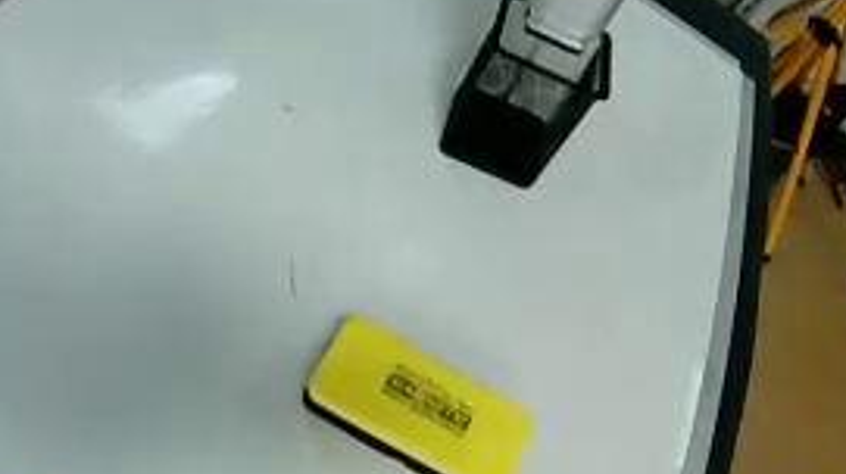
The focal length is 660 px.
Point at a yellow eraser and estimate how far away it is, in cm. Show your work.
Position in the image: (398, 397)
Opposite edges: (326, 356), (518, 466)
Apparent size = √((518 − 326)² + (466 − 356)²) = 221 px
Actual size ≈ 10.8 cm
Depth = focal length × actual size ÷ apparent size = 660 × 10.8 ÷ 221 = 32.3 cm
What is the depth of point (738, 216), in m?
0.53
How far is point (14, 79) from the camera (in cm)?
35.3
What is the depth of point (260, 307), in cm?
33.4
